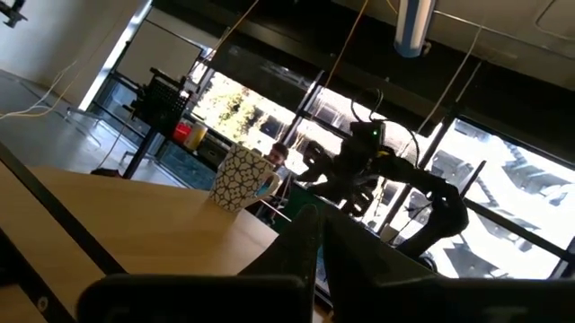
Looking at the gripper, you'd find the handle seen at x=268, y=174 off to the left in this shot.
The translation of the handle seen at x=268, y=174 that puts it where the mug seen at x=244, y=170 is, in camera coordinates, is 3.8 cm left, 0.8 cm up and 1.0 cm back.
